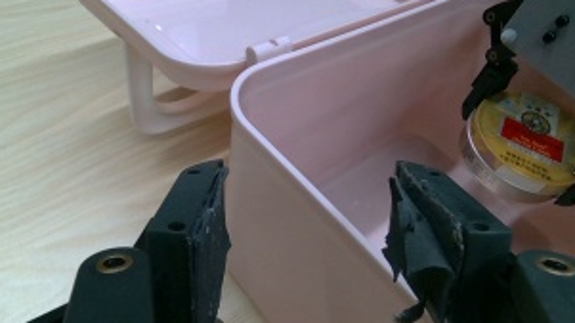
How far does the round gold candy tin lie from the point of view of this shot?
A. 0.109m B. 0.237m C. 0.074m D. 0.161m
B.

gripper aperture needed for the round gold candy tin?
A. 0.103m B. 0.065m C. 0.161m
B.

